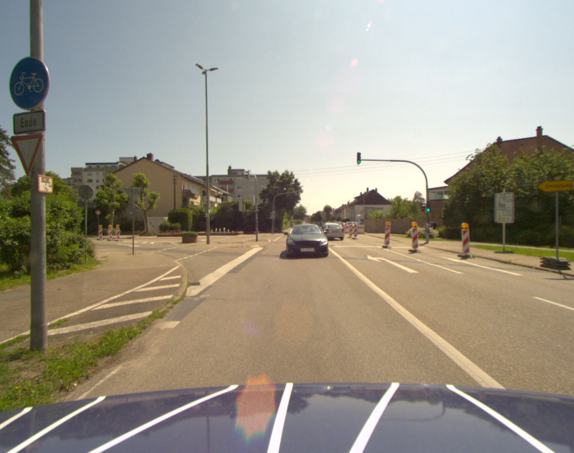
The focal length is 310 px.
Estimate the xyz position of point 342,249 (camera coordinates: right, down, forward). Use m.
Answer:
(3.35, 1.36, 18.65)

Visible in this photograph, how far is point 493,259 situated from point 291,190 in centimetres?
3674

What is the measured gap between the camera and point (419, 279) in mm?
8929

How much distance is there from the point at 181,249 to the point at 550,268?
17850mm

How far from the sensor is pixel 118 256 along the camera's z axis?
15.7m

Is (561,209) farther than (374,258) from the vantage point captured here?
Yes

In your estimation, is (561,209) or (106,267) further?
(561,209)

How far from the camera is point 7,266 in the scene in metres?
9.21

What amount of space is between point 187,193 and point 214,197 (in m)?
16.0

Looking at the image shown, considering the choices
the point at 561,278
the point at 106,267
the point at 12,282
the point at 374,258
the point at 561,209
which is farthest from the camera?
the point at 561,209

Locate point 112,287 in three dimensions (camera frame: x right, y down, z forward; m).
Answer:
(-4.63, 1.62, 8.35)

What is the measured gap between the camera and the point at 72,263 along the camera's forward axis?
1130cm

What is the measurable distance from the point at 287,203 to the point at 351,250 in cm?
3418

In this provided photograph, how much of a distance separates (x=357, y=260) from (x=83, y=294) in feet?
31.9

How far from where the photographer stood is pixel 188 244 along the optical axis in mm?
24437

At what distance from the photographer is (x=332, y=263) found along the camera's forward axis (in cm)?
1232

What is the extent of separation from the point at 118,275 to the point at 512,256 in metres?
16.7

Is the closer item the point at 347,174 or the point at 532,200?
the point at 532,200

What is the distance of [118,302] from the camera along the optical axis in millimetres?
6763

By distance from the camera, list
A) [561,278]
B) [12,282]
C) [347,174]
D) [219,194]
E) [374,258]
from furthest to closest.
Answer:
[219,194] > [347,174] > [374,258] > [561,278] > [12,282]

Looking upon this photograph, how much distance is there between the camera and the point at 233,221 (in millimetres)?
48845

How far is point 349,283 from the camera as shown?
8410mm

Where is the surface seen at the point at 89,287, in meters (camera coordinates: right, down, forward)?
(-5.28, 1.63, 8.40)
